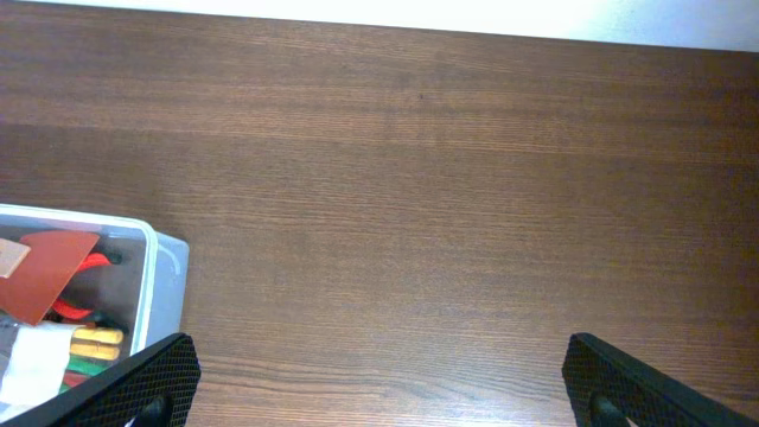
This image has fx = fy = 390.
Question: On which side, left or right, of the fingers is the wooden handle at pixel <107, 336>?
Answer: Left.

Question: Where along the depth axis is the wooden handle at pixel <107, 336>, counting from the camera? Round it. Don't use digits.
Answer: Thirty-seven centimetres.

